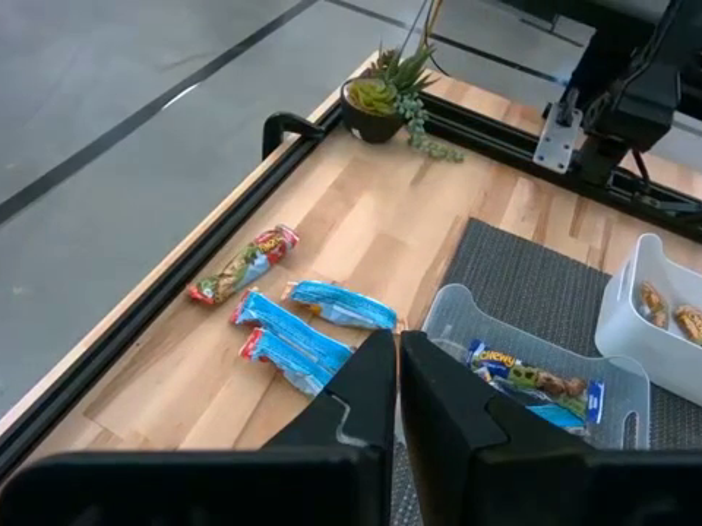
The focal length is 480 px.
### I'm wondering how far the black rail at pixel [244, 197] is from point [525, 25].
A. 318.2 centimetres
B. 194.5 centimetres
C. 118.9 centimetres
A.

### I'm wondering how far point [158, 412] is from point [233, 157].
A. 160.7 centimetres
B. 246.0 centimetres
A.

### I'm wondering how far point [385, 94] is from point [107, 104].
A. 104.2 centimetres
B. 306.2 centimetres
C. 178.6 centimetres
C.

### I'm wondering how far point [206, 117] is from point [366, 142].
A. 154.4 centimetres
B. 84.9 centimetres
A.

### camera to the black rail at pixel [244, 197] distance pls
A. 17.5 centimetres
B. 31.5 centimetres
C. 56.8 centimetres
C.

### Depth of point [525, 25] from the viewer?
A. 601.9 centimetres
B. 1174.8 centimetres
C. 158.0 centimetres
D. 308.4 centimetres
D.

